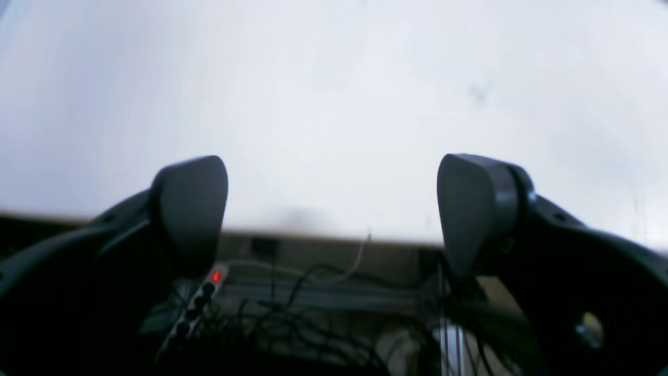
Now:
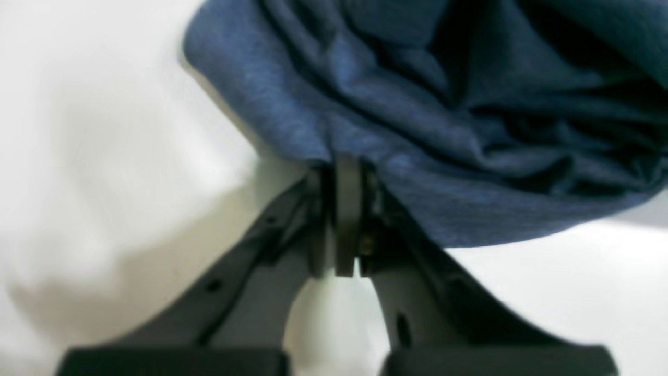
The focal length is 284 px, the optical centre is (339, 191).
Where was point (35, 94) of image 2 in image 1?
out of view
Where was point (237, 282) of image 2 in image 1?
on the gripper
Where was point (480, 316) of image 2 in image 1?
on the gripper
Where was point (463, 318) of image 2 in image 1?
on the gripper
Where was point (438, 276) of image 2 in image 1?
on the gripper
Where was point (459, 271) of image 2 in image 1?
on the gripper
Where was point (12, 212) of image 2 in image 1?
out of view
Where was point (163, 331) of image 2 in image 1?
on the gripper
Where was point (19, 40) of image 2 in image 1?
out of view
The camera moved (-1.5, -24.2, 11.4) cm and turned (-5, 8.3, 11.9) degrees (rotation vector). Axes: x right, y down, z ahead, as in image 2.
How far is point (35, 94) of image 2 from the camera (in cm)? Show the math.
Match in image 1: out of view, so can't triangulate
Depth ≈ 12.8 cm
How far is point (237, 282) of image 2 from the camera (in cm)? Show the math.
Match in image 1: it moves with the camera, so can't triangulate
Depth ≈ 6.2 cm
